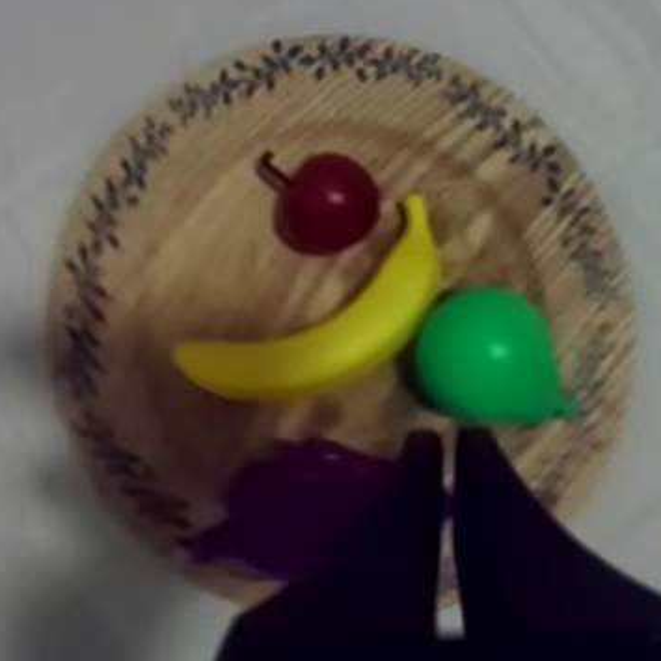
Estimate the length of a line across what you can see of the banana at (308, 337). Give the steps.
Real size ≈ 13.3 cm
Endpoints: (219, 394), (436, 257)
Apparent size = √((436 − 219)² + (394 − 257)²) = 257 px
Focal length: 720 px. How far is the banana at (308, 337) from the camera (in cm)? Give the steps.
Depth = focal length × real size ÷ apparent size = 720 × 13.3 ÷ 257 = 37.3 cm
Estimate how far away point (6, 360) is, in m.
0.361
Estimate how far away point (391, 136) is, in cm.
39.9
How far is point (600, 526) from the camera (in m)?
0.406
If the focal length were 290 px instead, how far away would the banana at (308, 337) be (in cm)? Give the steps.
Depth = focal length × real size ÷ apparent size = 290 × 13.3 ÷ 257 = 15.0 cm
